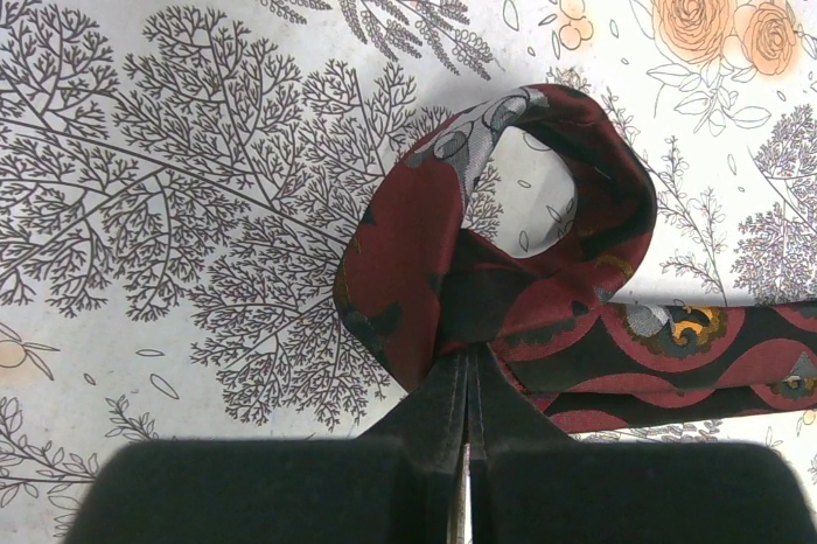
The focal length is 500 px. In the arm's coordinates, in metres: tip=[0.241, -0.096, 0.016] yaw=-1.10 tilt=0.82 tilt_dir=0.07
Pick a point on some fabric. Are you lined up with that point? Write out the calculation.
Fabric: at (433, 291)
Spot straight below the gripper: (456, 339)
Error right in the image ≈ -0.017 m
Error up in the image ≈ 0.021 m
Image right, in the arm's axes = (cos(yaw), sin(yaw)) = (cos(-1.10), sin(-1.10)) = (0.454, -0.891)
Image up, in the arm's axes = (-sin(yaw), cos(yaw)) = (0.891, 0.454)
Move = error right * image right + error up * image up = -0.017 * (0.454, -0.891) + 0.021 * (0.891, 0.454) = (0.011, 0.025) m
New position = tip + move = (0.241, -0.096) + (0.011, 0.025) = (0.252, -0.071) m
Length of the move = sqrt(0.011^2 + 0.025^2) = 0.027 m
Lined up (within 0.02 m)? 0.027 >= 0.02, so no
